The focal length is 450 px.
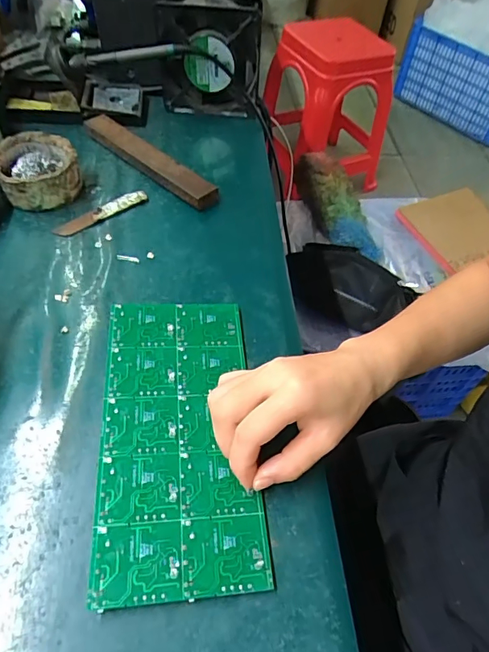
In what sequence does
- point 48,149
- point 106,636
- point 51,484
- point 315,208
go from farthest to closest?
point 315,208, point 48,149, point 51,484, point 106,636

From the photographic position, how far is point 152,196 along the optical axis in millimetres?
508

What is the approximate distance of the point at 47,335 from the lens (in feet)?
1.236

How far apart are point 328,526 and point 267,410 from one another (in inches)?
3.60

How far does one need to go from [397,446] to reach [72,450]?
0.326 metres

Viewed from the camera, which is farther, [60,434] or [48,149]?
[48,149]

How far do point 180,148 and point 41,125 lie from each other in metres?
0.178

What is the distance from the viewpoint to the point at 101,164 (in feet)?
1.774

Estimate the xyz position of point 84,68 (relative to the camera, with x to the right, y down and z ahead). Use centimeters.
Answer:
(-19.3, -31.2, 57.2)

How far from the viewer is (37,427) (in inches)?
12.85

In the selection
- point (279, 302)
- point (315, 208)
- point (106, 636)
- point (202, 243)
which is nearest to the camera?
point (106, 636)

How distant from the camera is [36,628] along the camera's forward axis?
250mm

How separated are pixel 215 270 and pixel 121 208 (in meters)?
0.135

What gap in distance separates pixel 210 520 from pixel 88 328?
0.195 m

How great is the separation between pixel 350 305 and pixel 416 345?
480 millimetres

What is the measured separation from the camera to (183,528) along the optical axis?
0.909 feet

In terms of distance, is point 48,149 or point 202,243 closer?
point 202,243

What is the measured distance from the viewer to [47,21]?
78.1cm

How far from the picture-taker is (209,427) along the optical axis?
0.322 m

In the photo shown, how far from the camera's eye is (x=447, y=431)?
1.516 ft

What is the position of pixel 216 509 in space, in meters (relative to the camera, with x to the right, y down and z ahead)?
(-0.018, 0.119, 0.287)

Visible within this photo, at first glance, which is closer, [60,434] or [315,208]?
[60,434]

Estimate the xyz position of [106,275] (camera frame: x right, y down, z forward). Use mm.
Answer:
(-128, -46, 428)
